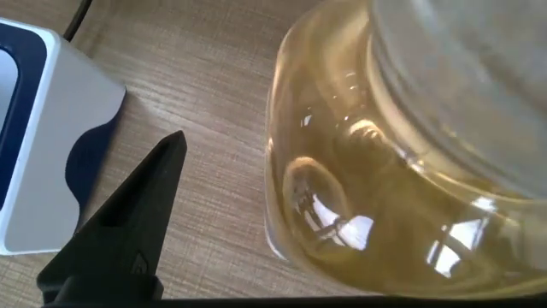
Figure out the depth difference between the surface at 473,253 and the closer surface at 30,68
I need it in cm. Round it.
6 cm
I need to know if the surface at 443,228 is closer than 40 cm to the camera.
[A] No
[B] Yes
B
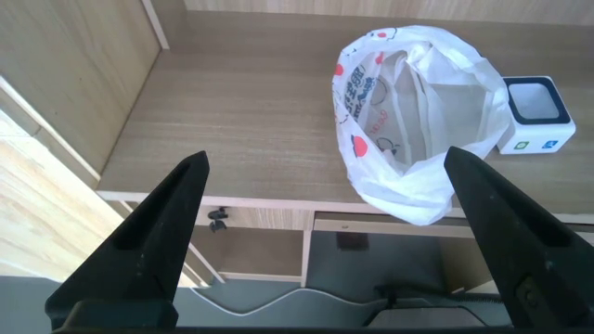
Figure out the depth difference between the surface at 481,48 and the closer bag located at 418,121
[A] 12 cm
[B] 25 cm
[C] 50 cm
[D] 6 cm
A
I need to know if the surface at 243,21 is closer than 30 cm to the camera.
[A] Yes
[B] No
B
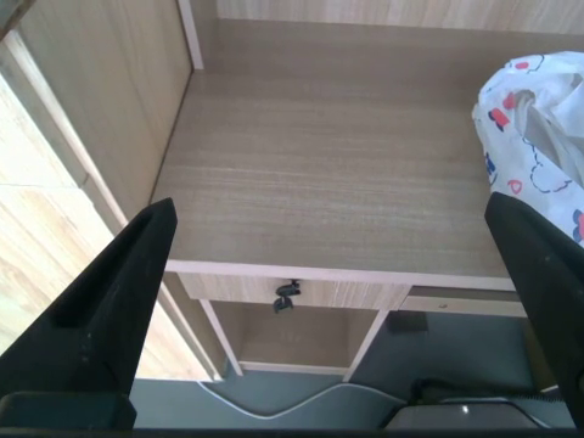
Figure out the depth difference between the surface at 409,327 and the closer surface at 473,46
[A] 321 cm
[B] 86 cm
[C] 166 cm
[D] 44 cm
D
I need to know if the surface at 490,341 is closer than 140 cm to the camera.
[A] Yes
[B] No
A
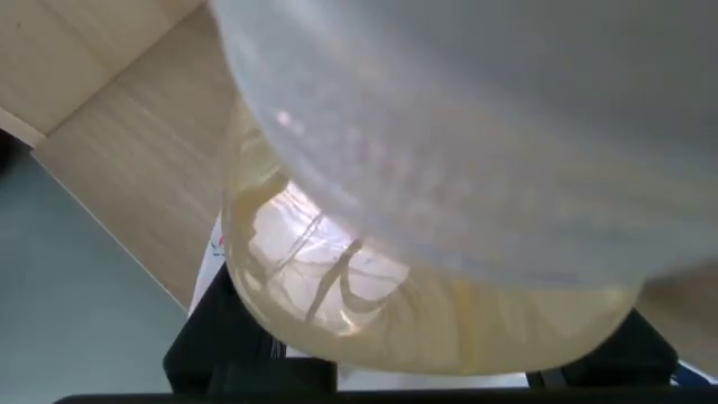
I need to know if the surface at 54,159 is closer than 20 cm to the camera.
[A] Yes
[B] No
B
